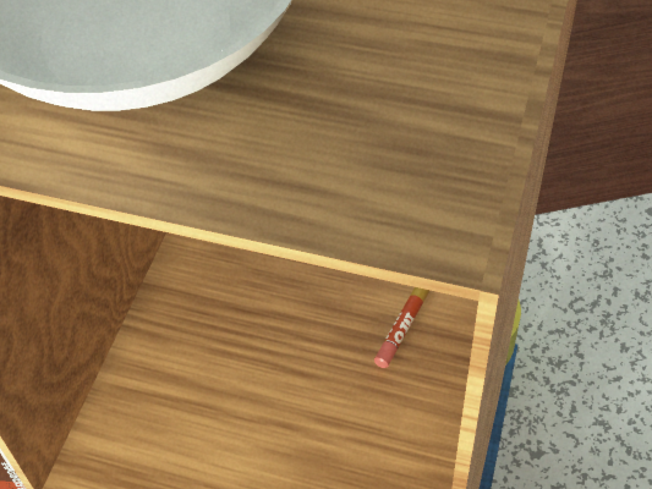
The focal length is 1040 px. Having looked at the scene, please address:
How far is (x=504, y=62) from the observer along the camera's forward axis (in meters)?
0.345

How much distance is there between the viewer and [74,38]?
354mm

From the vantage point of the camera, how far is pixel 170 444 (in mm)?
573

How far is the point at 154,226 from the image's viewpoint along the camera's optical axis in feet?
1.028

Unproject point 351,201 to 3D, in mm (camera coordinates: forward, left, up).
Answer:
(312, -8, 13)

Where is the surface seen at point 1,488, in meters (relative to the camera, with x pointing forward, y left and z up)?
(0.787, 0.246, -0.185)

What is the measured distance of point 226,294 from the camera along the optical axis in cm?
63.1

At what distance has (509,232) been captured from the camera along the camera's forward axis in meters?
0.302

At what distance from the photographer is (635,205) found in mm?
1024

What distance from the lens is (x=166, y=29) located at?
0.355 metres

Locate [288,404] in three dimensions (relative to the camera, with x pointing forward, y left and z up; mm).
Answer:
(585, 21, -90)

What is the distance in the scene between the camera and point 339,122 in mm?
331
